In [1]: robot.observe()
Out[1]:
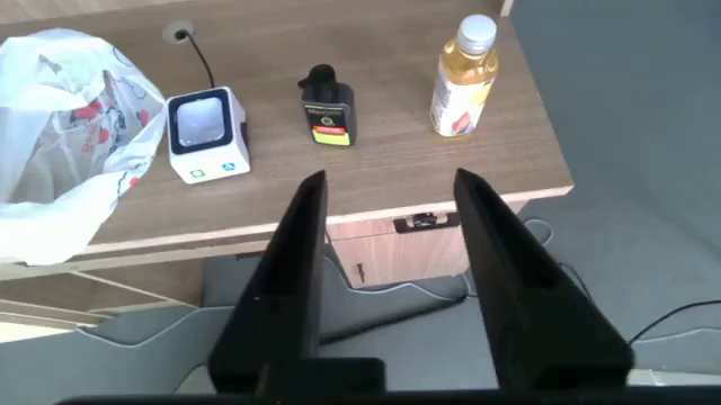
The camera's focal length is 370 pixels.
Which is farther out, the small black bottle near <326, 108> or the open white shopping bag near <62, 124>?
The farther one is the open white shopping bag.
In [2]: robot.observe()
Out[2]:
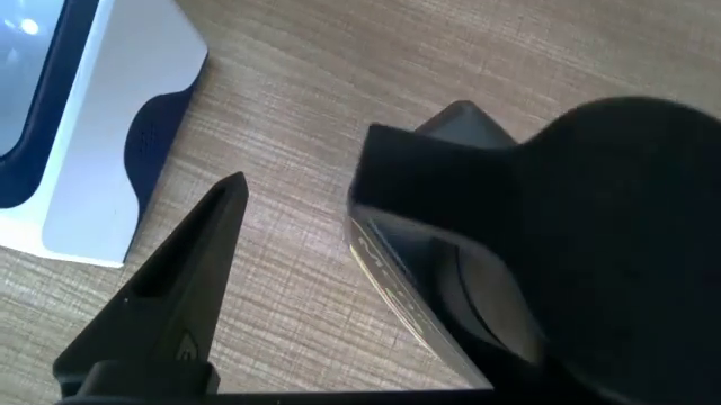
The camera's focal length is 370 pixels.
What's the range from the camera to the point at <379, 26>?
Somewhere near 19.1 centimetres.
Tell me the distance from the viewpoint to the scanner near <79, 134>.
Somewhere near 10.9 centimetres.
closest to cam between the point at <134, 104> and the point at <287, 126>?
The point at <134, 104> is closer.
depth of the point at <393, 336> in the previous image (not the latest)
About 110.2 centimetres from the camera.
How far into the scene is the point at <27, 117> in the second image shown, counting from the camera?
About 10.8 centimetres.
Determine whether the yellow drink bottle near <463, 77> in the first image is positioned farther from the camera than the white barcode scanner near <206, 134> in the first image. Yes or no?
no
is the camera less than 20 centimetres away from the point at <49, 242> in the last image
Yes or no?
yes
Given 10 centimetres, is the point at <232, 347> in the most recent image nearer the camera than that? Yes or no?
no
